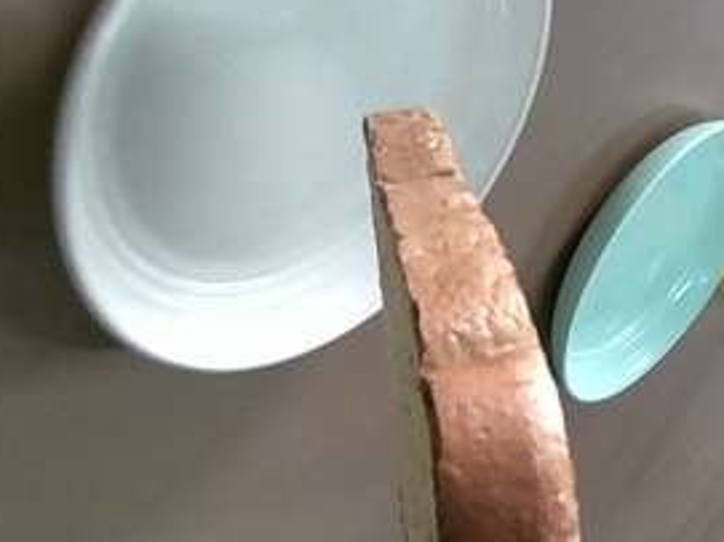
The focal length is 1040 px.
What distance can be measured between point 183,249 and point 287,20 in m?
0.08

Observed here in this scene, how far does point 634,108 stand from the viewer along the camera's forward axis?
54.1 cm

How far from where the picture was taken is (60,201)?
0.30 m

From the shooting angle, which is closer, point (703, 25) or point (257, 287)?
point (257, 287)

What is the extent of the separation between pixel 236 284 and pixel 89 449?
80 millimetres

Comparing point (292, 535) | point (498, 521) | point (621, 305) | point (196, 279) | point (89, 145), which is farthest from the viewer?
point (621, 305)

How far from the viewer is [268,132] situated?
35.3cm

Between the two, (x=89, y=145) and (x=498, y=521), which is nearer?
(x=498, y=521)

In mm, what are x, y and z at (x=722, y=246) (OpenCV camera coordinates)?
(246, -16, 680)

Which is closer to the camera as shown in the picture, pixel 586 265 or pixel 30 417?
pixel 30 417

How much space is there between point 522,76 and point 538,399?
0.970 ft

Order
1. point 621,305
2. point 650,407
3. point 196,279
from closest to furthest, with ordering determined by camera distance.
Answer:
point 196,279, point 621,305, point 650,407

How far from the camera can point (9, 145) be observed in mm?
306

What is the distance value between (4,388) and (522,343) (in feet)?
0.83

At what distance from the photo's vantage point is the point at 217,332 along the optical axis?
0.38 meters

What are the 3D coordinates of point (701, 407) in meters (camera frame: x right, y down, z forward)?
(0.321, 0.131, 0.955)

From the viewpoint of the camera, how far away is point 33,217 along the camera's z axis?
324 millimetres

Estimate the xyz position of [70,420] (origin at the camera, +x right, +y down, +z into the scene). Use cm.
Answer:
(-9.7, 5.1, 38.3)

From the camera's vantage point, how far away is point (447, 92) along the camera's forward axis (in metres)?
0.40

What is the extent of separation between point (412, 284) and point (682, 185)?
48.8 cm

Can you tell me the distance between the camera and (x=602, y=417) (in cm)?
76.7

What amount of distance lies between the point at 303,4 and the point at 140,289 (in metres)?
0.10

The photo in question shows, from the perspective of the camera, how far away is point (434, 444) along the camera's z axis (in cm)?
13.3
